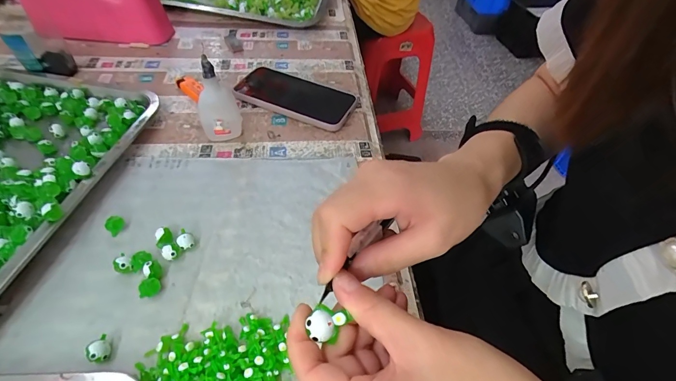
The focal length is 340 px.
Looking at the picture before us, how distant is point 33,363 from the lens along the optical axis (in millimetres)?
249

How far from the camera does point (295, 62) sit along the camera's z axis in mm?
546

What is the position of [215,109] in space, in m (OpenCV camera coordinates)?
(-0.139, -0.092, 0.387)

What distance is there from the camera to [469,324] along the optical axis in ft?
1.004

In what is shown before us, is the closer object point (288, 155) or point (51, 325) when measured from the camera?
point (51, 325)

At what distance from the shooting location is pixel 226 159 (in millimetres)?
400

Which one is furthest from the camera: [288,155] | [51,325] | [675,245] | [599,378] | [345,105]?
[345,105]

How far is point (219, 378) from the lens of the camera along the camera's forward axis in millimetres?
233

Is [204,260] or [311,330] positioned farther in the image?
[204,260]

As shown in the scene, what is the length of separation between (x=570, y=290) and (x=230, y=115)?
363 millimetres

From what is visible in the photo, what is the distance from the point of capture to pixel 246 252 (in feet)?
1.056

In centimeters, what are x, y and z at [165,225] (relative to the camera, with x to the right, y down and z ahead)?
(-16.9, 3.4, 33.5)

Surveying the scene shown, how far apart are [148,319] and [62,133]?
0.275 meters

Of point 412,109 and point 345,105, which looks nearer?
point 345,105

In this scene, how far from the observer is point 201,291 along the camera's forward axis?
294mm

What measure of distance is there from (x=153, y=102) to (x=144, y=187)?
12.9cm

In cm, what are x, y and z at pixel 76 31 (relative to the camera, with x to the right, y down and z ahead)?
(-42.3, -25.6, 55.1)

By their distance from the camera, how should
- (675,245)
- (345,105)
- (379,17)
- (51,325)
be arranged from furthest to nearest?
(379,17) > (345,105) > (51,325) > (675,245)

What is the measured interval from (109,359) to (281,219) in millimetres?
175

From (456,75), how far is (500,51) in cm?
59.0

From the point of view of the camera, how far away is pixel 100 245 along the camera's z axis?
319 mm

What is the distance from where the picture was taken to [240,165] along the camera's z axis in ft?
1.297

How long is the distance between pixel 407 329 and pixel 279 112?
0.362 m
